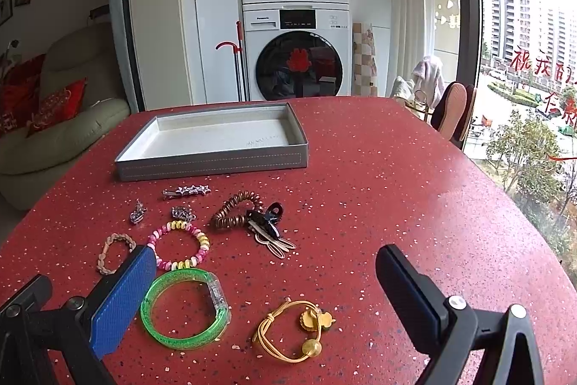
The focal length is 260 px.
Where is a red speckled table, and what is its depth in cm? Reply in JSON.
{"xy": [398, 202], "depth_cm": 28.8}
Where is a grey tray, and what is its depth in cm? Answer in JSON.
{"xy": [212, 164], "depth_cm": 36.0}
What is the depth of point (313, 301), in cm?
19.2
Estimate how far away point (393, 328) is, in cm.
15.7
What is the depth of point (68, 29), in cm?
158.1
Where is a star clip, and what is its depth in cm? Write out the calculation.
Location: (186, 190)
Edges: (162, 194), (209, 188)
Apparent size = √((209 - 162)² + (194 - 188)²) = 47 px
Physical size ≈ 6.2 cm
Distance from the camera = focal length × physical size / apparent size = 260 × 6.2 / 47 = 34.3 cm
